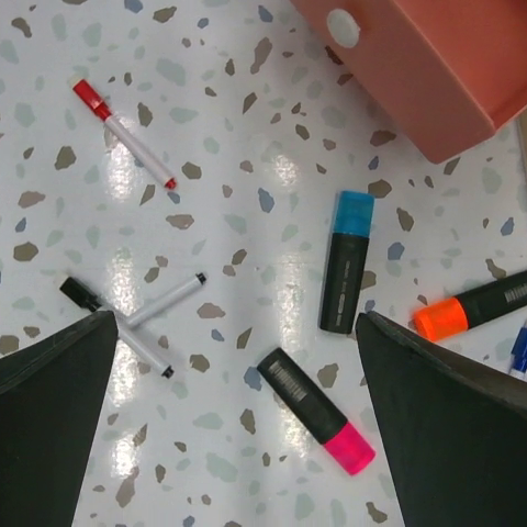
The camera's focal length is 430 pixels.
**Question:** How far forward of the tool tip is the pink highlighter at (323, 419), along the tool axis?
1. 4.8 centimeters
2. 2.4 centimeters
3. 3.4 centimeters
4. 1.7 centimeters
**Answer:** 3

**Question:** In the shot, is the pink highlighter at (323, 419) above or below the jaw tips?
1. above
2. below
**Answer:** 2

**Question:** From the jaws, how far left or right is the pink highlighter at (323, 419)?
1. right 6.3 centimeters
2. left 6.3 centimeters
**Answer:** 1

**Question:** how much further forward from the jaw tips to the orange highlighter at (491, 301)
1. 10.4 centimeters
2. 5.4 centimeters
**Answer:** 1

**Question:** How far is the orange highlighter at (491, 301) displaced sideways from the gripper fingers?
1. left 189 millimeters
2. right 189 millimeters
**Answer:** 2

